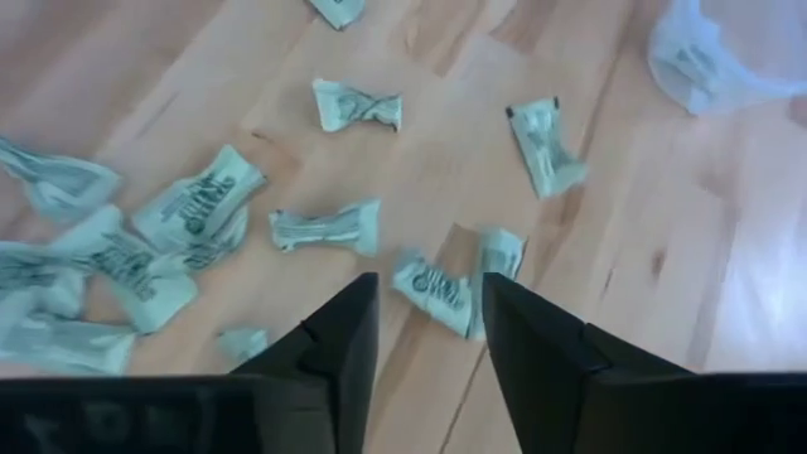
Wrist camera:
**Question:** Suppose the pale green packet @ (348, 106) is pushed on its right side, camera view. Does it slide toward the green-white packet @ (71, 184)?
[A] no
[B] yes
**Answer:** B

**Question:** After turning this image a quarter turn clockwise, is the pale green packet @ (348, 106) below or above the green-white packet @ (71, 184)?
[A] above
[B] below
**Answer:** B

